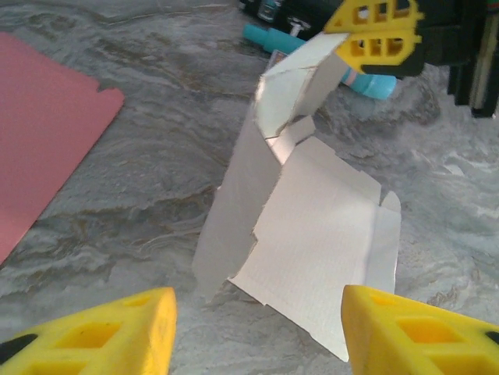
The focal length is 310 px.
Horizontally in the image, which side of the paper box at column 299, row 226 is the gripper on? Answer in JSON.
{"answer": "left"}
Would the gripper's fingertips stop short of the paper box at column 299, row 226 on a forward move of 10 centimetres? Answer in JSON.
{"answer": true}
